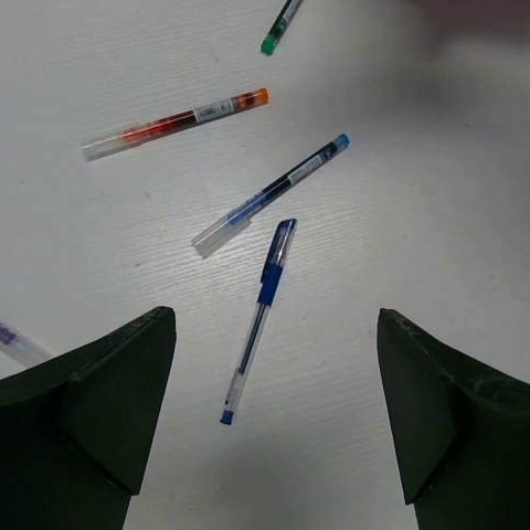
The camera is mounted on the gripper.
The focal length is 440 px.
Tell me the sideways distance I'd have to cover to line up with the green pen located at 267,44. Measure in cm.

Left: 1.4 centimetres.

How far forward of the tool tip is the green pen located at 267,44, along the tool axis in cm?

26.7 centimetres.

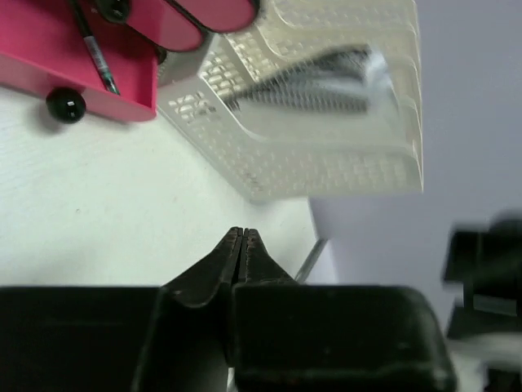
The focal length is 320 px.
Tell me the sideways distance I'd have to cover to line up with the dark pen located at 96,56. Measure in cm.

Left: 15.2 centimetres.

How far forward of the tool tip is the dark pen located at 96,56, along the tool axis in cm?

22.3 centimetres.

